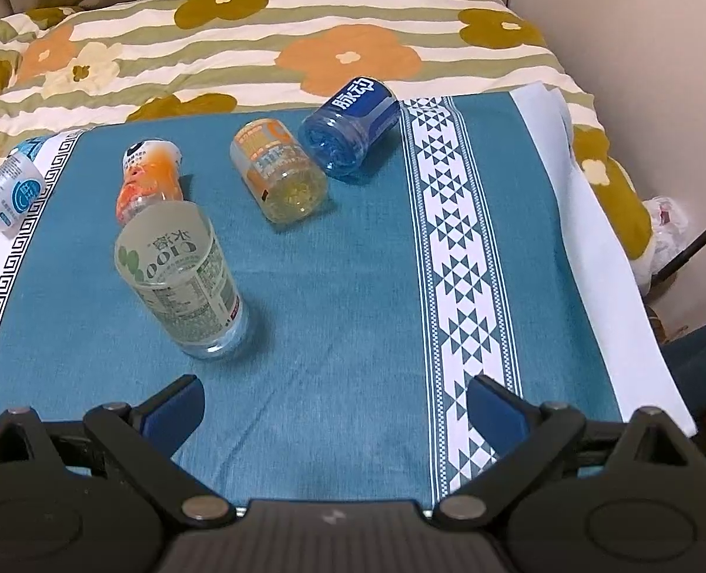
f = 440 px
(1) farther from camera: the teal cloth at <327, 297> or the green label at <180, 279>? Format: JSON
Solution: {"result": "teal cloth"}
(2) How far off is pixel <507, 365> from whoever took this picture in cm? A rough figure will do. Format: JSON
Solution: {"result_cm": 30}
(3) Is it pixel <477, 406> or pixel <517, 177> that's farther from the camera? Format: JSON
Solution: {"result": "pixel <517, 177>"}
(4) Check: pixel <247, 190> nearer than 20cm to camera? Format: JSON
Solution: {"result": false}
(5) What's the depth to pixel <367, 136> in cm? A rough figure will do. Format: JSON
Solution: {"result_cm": 36}
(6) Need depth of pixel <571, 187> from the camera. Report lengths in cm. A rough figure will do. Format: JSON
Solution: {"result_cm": 33}
